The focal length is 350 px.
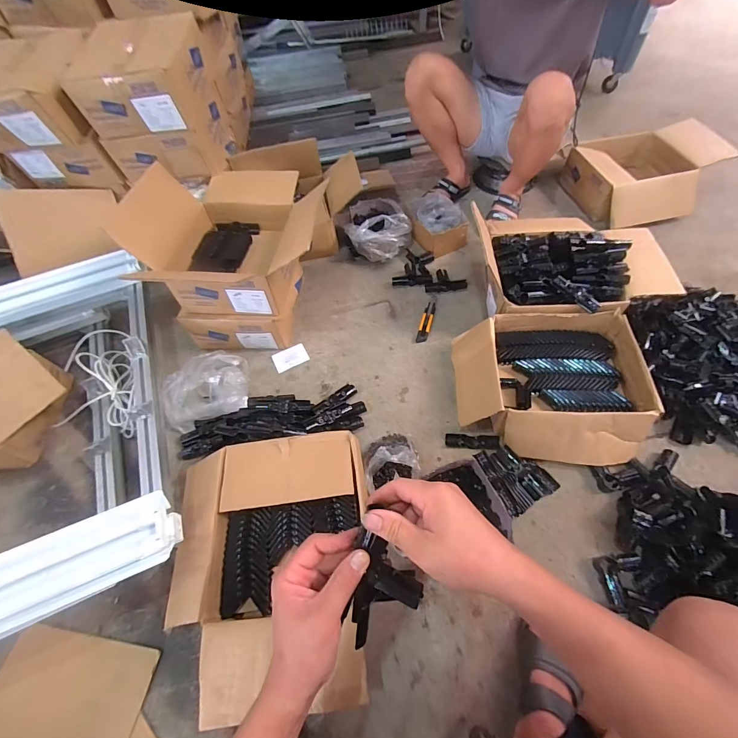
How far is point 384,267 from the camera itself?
3.944ft

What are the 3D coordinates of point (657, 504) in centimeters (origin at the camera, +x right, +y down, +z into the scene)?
(58.9, 27.5, 70.0)

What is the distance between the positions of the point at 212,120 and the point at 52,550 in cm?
120.1

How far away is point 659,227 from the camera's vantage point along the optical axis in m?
1.25

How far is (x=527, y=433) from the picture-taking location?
0.75 meters

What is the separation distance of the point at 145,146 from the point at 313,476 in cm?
107.1

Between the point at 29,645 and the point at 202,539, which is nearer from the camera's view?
the point at 202,539

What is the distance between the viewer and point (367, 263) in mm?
1229

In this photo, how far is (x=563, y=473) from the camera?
2.548 ft

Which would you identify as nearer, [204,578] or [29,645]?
[204,578]

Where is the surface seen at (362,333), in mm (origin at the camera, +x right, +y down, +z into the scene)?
(-18, -106, 1058)

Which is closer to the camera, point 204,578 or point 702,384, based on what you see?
point 204,578

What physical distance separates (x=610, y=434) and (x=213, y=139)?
4.480 ft

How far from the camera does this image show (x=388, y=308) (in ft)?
3.61

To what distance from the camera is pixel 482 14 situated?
112.3 centimetres

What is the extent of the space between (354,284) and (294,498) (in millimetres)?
719

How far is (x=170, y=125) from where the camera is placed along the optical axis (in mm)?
988

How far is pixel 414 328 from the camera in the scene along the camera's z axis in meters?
1.04

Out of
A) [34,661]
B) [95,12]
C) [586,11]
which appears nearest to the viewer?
[34,661]

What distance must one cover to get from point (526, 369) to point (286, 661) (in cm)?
76.3

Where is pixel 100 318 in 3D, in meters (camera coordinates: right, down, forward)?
(-0.824, -0.155, 1.117)

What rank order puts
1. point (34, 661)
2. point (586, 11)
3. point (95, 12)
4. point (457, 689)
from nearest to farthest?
1. point (457, 689)
2. point (34, 661)
3. point (586, 11)
4. point (95, 12)

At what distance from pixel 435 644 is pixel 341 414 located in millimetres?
503
